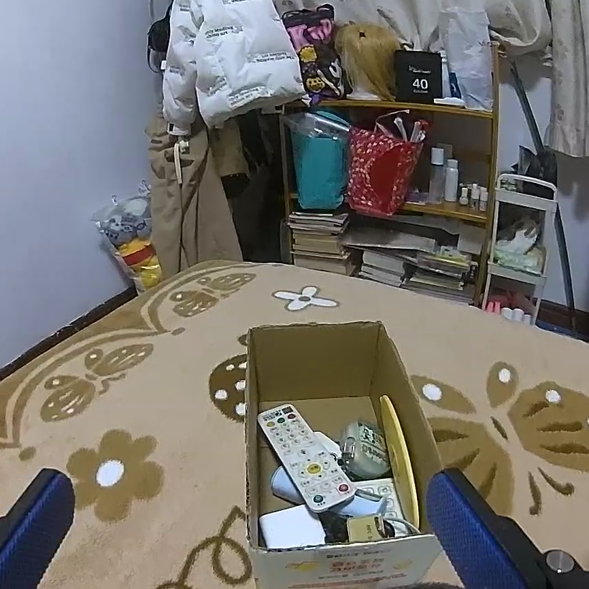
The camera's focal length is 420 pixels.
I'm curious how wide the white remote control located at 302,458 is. ~4.4 cm
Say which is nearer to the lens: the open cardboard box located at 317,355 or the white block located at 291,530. the white block
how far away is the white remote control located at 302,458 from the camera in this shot ~36.5 cm
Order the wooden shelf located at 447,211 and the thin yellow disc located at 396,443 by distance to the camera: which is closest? the thin yellow disc
